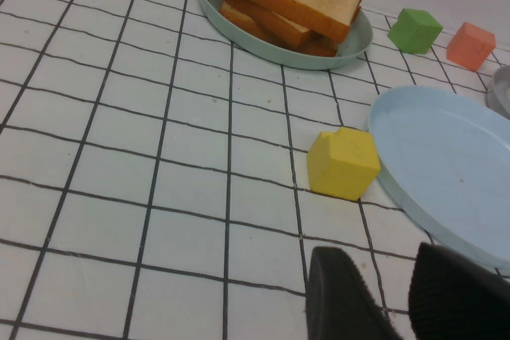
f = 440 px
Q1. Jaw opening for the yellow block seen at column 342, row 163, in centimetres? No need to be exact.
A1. 6 centimetres.

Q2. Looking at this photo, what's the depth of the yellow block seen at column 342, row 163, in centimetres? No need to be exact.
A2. 30 centimetres.

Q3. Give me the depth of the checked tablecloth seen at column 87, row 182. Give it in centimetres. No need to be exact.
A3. 27 centimetres.

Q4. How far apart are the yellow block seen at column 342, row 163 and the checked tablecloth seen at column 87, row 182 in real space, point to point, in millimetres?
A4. 166 millimetres.

